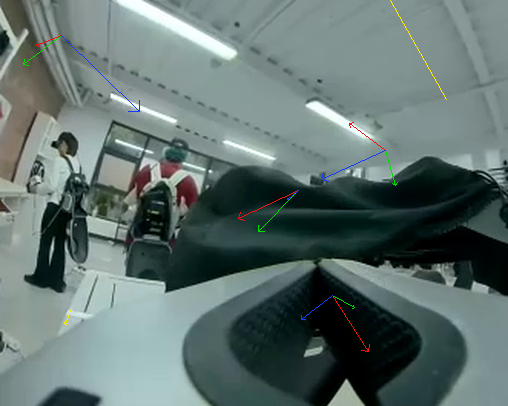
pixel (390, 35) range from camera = 5 feet.
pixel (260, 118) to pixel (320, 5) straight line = 9 feet.
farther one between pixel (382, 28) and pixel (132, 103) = Pixel (132, 103).
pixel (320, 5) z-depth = 5 feet.
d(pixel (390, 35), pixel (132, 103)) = 14 feet.
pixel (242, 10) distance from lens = 6 feet.
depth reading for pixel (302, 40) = 6 feet.
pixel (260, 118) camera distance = 13 feet.
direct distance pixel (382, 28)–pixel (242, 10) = 4 feet.
